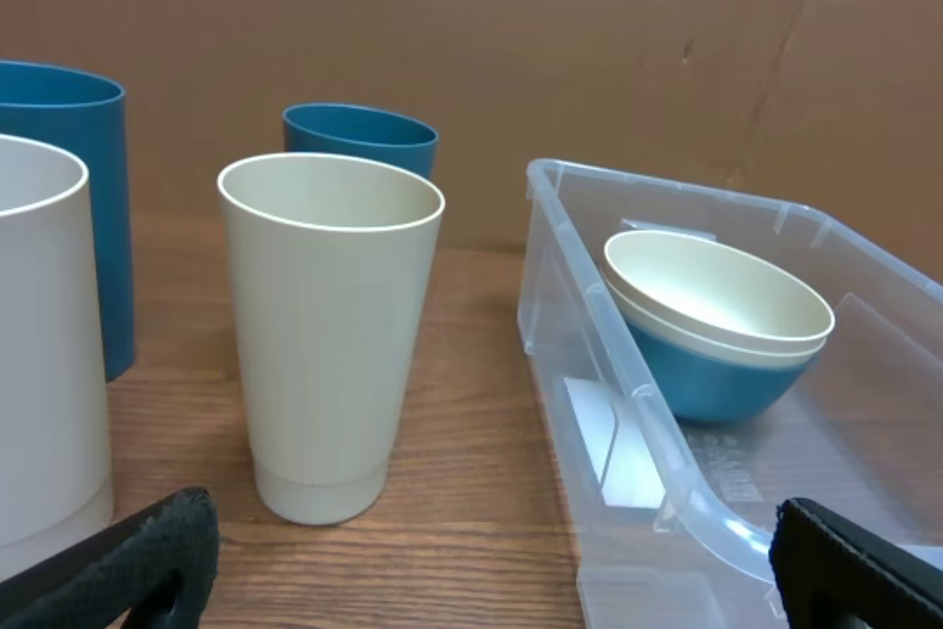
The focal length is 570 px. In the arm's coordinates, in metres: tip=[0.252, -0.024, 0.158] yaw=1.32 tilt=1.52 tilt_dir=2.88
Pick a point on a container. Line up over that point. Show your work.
Container: pixel (907, 435)
Where the gripper would land: below the picture
Error right in the picture ≈ 0.308 m
Error up in the picture ≈ 0.228 m
Picture right, in the arm's axes = (cos(yaw), sin(yaw)) = (cos(1.32), sin(1.32)) = (0.248, 0.969)
Picture up, in the arm's axes = (-sin(yaw), cos(yaw)) = (-0.969, 0.248)
Move = error right × picture right + error up × picture up = 0.308 × (0.248, 0.969) + 0.228 × (-0.969, 0.248) = (-0.145, 0.355) m
Goal = tip + move = (0.252, -0.024) + (-0.145, 0.355) = (0.107, 0.331) m
Length of the move = √((-0.145)² + 0.355²) = 0.383 m
Lined up to begin with (within 0.02 m)? 0.383 ≥ 0.02, so no
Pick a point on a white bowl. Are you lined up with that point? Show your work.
White bowl: pixel (697, 282)
Where the gripper would land: below the picture
Error right in the picture ≈ 0.188 m
Error up in the picture ≈ 0.361 m
Picture right, in the arm's axes = (cos(yaw), sin(yaw)) = (cos(1.32), sin(1.32)) = (0.248, 0.969)
Picture up, in the arm's axes = (-sin(yaw), cos(yaw)) = (-0.969, 0.248)
Move = error right × picture right + error up × picture up = 0.188 × (0.248, 0.969) + 0.361 × (-0.969, 0.248) = (-0.303, 0.272) m
Goal = tip + move = (0.252, -0.024) + (-0.303, 0.272) = (-0.051, 0.248) m
Length of the move = √((-0.303)² + 0.272²) = 0.407 m
Lined up (within 0.02 m)? 0.407 ≥ 0.02, so no
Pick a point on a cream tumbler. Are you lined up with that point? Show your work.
Cream tumbler: pixel (367, 255)
Where the gripper would land: below the picture
Error right in the picture ≈ -0.045 m
Error up in the picture ≈ 0.123 m
Picture right, in the arm's axes = (cos(yaw), sin(yaw)) = (cos(1.32), sin(1.32)) = (0.248, 0.969)
Picture up, in the arm's axes = (-sin(yaw), cos(yaw)) = (-0.969, 0.248)
Move = error right × picture right + error up × picture up = -0.045 × (0.248, 0.969) + 0.123 × (-0.969, 0.248) = (-0.130, -0.013) m
Goal = tip + move = (0.252, -0.024) + (-0.130, -0.013) = (0.122, -0.037) m
Length of the move = √((-0.130)² + (-0.013)²) = 0.131 m
Lined up (within 0.02 m)? 0.131 ≥ 0.02, so no
